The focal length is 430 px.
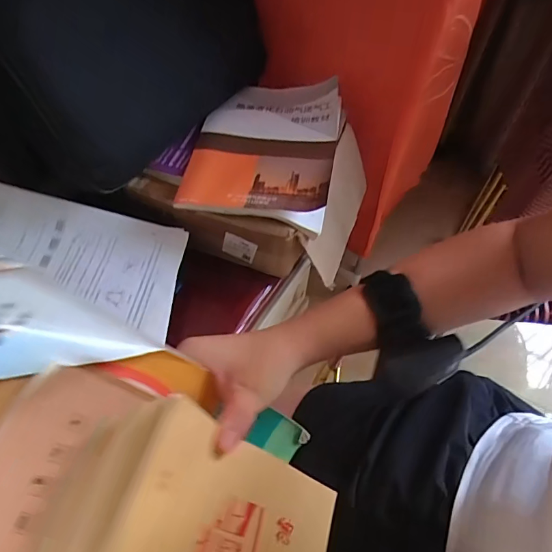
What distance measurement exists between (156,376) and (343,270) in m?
0.902

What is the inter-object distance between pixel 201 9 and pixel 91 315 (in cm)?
62.2

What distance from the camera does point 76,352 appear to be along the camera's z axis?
0.216 metres

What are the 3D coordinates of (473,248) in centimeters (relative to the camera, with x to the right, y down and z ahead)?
(15.1, -2.1, 32.5)

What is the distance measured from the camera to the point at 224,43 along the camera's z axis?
2.309ft

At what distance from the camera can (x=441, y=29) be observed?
2.137 ft

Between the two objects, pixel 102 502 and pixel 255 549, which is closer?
pixel 102 502

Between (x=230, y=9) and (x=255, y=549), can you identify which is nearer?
(x=255, y=549)

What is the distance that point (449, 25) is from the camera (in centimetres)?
64.9

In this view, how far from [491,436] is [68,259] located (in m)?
0.548

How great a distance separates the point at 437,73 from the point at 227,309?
0.576 meters

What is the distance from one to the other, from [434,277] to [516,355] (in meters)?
0.348

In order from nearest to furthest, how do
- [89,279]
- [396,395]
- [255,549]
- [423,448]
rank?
[255,549] < [423,448] < [396,395] < [89,279]

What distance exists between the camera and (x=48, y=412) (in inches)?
8.41

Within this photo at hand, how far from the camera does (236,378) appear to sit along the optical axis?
282mm

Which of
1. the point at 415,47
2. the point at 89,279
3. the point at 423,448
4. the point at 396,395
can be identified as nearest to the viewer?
the point at 423,448

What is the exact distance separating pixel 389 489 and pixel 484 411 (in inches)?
4.92

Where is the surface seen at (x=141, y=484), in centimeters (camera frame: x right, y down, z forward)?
(-6.4, 10.0, 20.4)

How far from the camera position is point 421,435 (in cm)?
37.8

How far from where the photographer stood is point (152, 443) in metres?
0.212

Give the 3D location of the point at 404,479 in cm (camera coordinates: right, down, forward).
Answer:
(11.0, 17.3, 36.3)

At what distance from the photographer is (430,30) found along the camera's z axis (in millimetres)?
640

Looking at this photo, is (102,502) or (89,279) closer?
(102,502)
